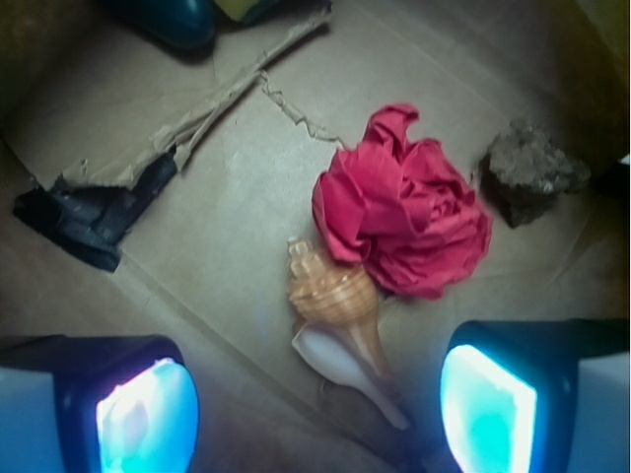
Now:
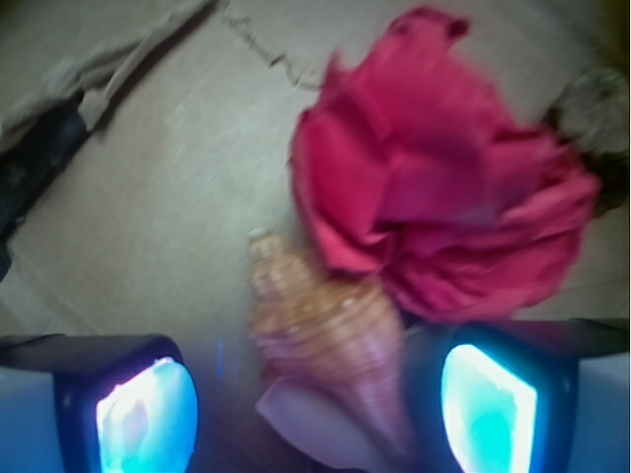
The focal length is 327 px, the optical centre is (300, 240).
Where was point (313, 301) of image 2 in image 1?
[325, 278]
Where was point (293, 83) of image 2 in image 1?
[311, 136]
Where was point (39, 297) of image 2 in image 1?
[143, 281]
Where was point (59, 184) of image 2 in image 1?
[155, 206]
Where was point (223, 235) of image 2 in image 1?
[266, 239]
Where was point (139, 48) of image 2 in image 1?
[211, 116]
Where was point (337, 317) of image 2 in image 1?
[339, 287]
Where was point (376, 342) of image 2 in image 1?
[361, 301]
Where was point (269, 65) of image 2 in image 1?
[295, 123]
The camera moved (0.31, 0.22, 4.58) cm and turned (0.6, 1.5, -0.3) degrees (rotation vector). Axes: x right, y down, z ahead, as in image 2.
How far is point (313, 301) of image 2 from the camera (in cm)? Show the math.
Same point in image 1: (325, 278)
Lens distortion: small
With the camera's turn undone = (325, 278) rotated by (-0.6, -1.5, 0.3) degrees = (316, 282)
Parallax in y = 282 - 301 = -19 px
Pixels from centre = 282 - 240 = 42 px
Depth = (focal length × move down - pixels from centre × move ahead) / parallax = (327 × 0.22 - 42 × 4.58) / (-19) = (71.94 - 192.36) / (-19) = -120.42 / (-19) = 6.3 cm
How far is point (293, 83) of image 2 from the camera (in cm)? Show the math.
Same point in image 1: (311, 136)
Lens distortion: small
With the camera's turn undone = (311, 136) rotated by (-0.6, -1.5, 0.3) degrees = (303, 140)
Parallax in y = 140 - 83 = 57 px
Pixels from centre = 140 - 240 = -100 px
Depth = (focal length × move down - pixels from centre × move ahead) / parallax = (327 × 0.22 - (-100) × 4.58) / 57 = (71.94 - (-458)) / 57 = 529.94 / 57 = 9.3 cm
